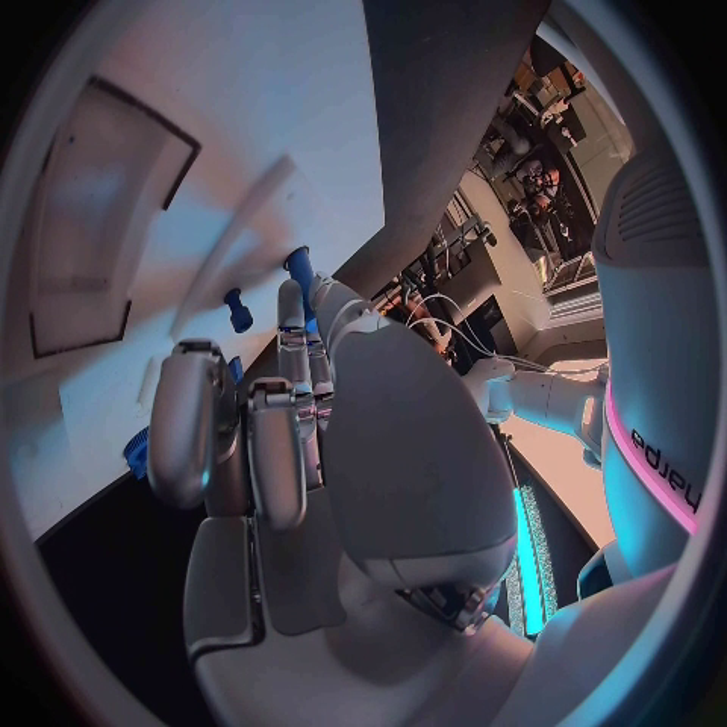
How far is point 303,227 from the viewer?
11.9 centimetres

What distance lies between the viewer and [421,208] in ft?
0.85

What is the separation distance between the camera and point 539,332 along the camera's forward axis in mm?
2504

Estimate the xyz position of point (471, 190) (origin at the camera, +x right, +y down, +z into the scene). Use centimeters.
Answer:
(156.1, -189.8, 215.9)

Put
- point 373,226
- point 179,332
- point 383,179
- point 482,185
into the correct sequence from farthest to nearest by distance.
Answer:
point 482,185, point 373,226, point 383,179, point 179,332

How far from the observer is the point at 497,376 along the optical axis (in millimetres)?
390

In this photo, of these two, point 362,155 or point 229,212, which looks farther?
point 362,155

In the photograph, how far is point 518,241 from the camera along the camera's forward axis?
2196 mm

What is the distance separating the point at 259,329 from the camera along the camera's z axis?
0.630 feet

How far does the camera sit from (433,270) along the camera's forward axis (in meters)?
0.70

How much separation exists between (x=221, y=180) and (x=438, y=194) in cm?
29.8

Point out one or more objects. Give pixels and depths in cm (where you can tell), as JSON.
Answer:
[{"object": "board", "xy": [197, 91]}, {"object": "blue peg", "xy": [238, 311], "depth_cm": 10.9}]

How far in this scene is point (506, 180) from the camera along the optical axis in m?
1.91

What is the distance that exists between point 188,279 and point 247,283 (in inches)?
1.65

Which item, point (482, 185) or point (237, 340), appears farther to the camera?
point (482, 185)

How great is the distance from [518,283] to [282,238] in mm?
3448

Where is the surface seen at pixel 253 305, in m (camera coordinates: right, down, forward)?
(-0.081, -0.036, 0.144)

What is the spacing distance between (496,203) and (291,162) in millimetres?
3311
